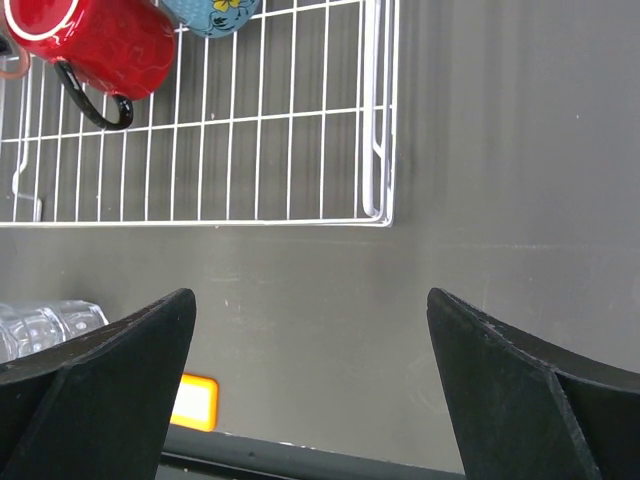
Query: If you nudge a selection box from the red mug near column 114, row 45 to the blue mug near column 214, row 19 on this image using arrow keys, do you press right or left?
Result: right
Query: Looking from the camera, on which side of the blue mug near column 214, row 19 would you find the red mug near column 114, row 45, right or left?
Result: left
